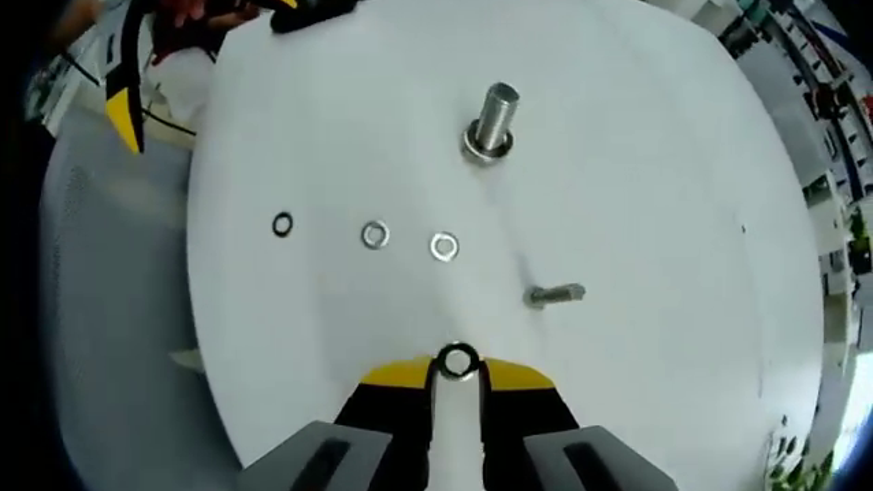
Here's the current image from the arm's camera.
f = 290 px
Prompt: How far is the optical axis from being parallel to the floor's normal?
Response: 13°

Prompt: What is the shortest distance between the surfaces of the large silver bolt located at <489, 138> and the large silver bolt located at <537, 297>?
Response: 9.0 cm

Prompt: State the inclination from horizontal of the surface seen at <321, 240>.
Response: 0°

